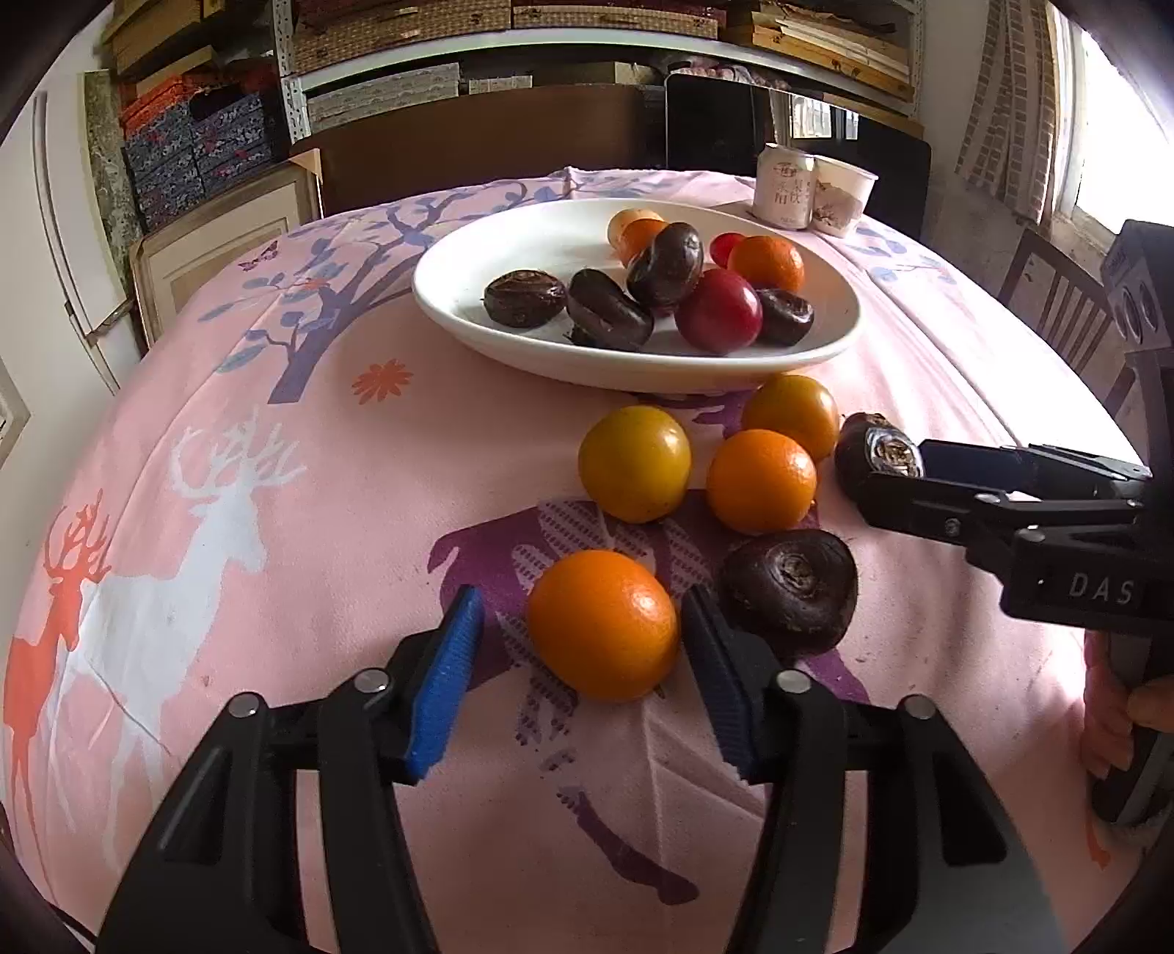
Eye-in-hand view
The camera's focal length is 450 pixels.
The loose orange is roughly four centimetres across.
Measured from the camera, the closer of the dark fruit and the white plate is the dark fruit.
